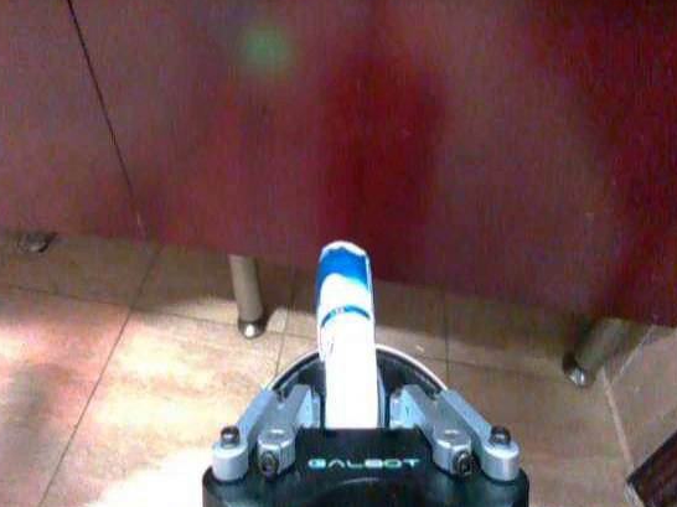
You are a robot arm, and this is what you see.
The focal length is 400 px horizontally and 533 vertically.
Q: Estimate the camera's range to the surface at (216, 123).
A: About 45.5 cm
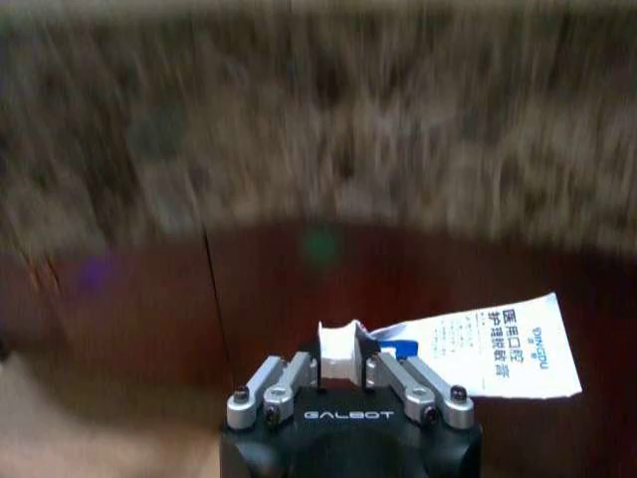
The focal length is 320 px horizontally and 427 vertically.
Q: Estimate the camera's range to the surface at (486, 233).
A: About 36.7 cm
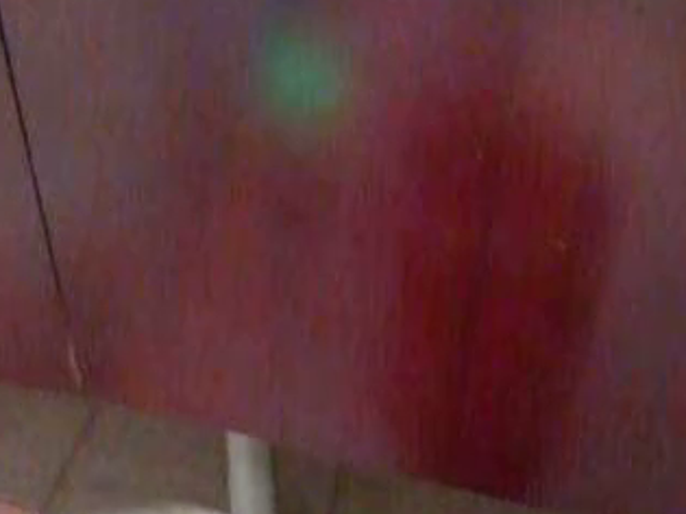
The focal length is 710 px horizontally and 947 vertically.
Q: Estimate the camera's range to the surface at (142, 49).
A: About 43.7 cm
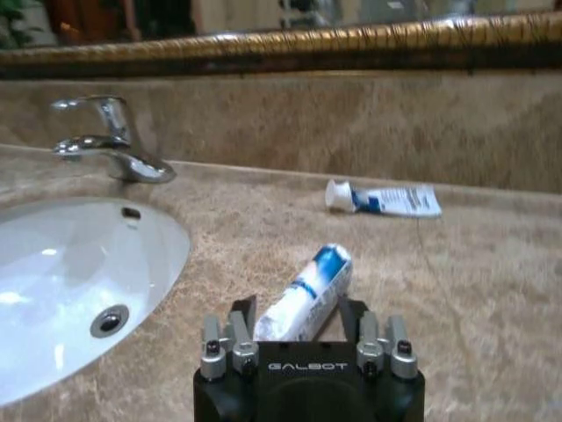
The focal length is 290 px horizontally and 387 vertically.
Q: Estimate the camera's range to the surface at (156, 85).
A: About 56.3 cm
